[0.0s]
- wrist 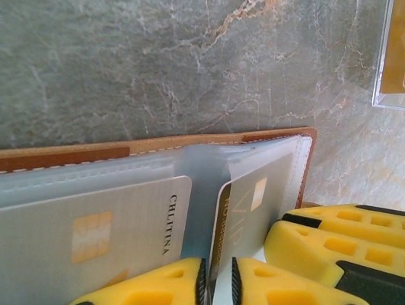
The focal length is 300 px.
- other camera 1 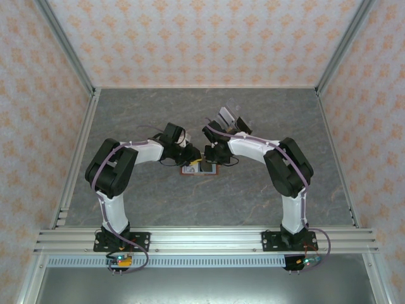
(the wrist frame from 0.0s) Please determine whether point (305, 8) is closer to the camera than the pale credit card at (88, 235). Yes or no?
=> No
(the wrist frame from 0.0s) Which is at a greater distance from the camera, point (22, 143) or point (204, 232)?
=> point (204, 232)
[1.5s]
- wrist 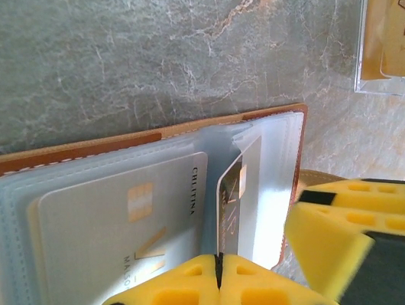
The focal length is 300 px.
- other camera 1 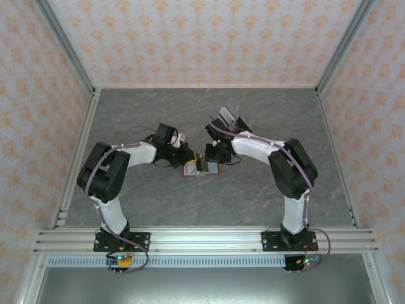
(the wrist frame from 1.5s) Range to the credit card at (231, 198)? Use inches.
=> 4.5
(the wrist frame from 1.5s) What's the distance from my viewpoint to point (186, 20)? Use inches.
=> 3.7
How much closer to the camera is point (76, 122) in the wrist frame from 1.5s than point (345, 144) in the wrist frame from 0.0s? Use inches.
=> 4.1
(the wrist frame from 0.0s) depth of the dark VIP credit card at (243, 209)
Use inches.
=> 3.8
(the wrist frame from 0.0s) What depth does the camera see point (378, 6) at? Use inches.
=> 5.9
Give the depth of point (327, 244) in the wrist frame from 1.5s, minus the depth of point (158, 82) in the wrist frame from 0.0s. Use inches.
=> 1.3
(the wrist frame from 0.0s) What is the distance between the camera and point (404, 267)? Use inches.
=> 3.6
